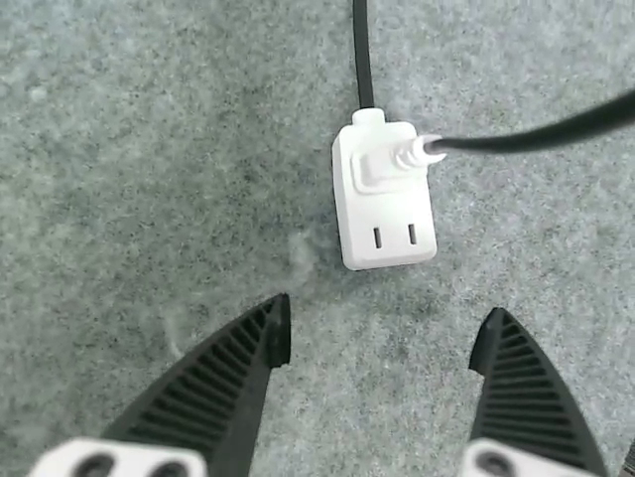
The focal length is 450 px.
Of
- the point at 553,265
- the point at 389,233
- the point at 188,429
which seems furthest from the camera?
the point at 553,265

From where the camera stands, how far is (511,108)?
0.607 feet

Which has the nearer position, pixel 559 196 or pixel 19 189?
pixel 19 189

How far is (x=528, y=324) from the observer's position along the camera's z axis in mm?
172

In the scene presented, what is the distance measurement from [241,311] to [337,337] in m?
0.036

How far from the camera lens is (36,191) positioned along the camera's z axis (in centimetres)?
15.5

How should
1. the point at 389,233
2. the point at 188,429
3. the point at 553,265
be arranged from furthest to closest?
1. the point at 553,265
2. the point at 389,233
3. the point at 188,429

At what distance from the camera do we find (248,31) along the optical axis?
17.3 centimetres

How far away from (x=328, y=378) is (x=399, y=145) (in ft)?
0.279

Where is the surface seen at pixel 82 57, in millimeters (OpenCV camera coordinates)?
(-83, -63, 163)

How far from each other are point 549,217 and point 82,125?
179 millimetres

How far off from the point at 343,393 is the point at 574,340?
9.2 cm

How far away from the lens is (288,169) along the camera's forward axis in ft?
0.550

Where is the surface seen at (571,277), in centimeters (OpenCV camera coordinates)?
(10.2, 1.8, 17.7)

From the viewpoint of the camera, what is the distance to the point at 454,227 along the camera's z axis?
0.572ft

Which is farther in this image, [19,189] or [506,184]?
[506,184]

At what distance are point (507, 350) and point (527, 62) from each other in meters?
0.138

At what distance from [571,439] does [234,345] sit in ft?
0.226

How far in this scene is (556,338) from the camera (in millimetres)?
173

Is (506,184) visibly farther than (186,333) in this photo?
Yes

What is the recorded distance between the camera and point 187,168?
0.533 feet

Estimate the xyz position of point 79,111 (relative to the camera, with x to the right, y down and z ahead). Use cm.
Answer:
(-8.2, -4.3, 16.0)

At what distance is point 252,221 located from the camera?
6.43 inches
